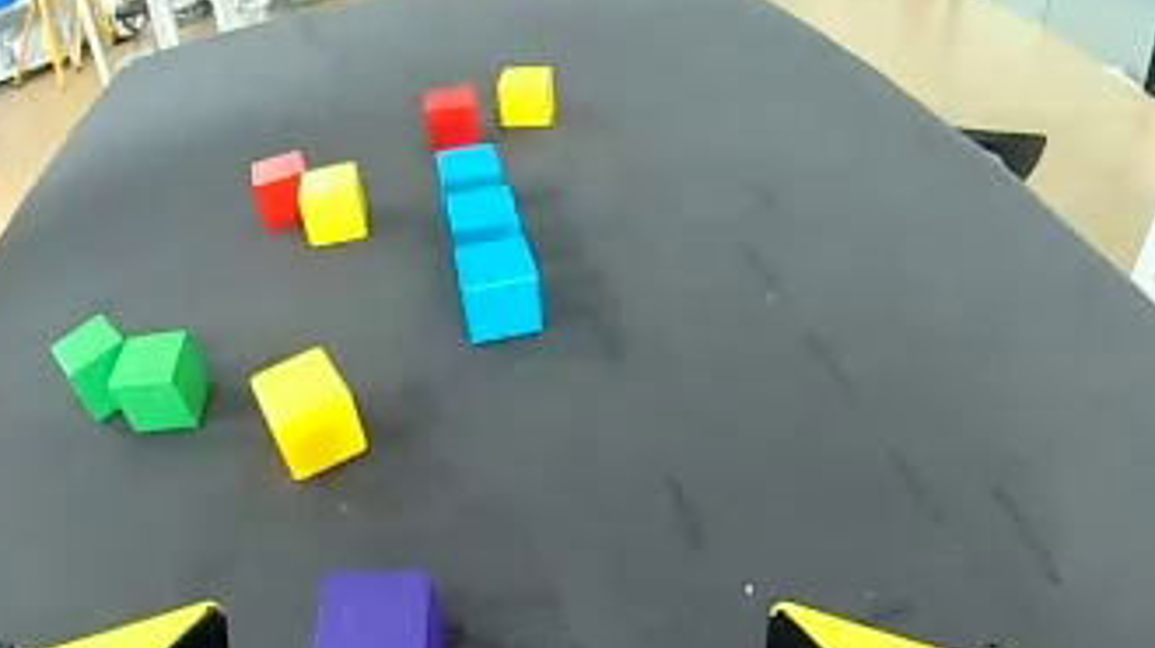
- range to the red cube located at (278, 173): 381 mm.
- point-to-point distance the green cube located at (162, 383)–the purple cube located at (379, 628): 145 mm.
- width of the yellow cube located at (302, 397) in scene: 32 mm.
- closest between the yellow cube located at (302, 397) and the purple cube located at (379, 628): The purple cube.
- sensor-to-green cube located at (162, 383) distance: 264 mm.
